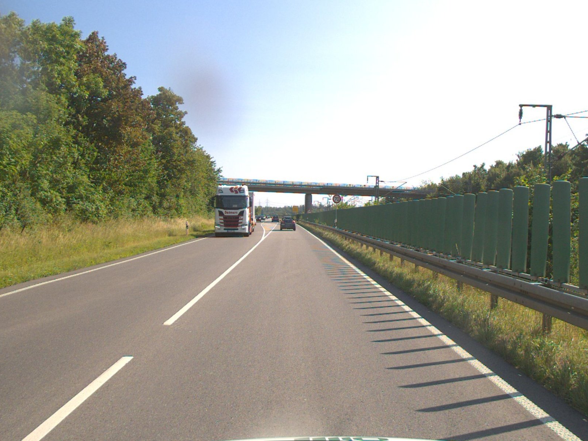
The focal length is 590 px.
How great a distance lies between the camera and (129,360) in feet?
20.6

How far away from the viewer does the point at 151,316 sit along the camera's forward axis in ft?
29.7

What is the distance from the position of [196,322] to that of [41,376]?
2958mm

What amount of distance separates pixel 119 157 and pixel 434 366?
32.4 meters

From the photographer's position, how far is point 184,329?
322 inches

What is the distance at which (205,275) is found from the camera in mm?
15499

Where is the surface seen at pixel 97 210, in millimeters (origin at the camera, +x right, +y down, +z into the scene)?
(-10555, -539, 32211)

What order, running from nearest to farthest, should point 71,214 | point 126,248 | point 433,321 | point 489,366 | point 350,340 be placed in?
point 489,366 → point 350,340 → point 433,321 → point 126,248 → point 71,214

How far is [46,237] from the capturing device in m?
23.8

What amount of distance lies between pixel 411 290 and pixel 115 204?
1064 inches

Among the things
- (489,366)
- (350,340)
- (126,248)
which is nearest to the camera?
(489,366)

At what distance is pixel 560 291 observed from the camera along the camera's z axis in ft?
21.1

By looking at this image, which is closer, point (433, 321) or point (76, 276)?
point (433, 321)

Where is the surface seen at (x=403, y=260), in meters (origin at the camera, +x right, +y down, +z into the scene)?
(3.23, 1.13, 17.45)

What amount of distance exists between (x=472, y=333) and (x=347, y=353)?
2087mm

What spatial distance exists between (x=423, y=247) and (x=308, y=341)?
782 cm

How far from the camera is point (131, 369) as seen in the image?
19.6ft

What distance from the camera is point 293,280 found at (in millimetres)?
14068

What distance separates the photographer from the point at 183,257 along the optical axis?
21912mm

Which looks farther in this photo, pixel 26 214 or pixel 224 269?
pixel 26 214

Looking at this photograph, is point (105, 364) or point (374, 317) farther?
point (374, 317)

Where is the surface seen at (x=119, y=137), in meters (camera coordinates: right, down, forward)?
(-9.69, -4.38, 33.28)

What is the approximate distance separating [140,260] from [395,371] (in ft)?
52.6
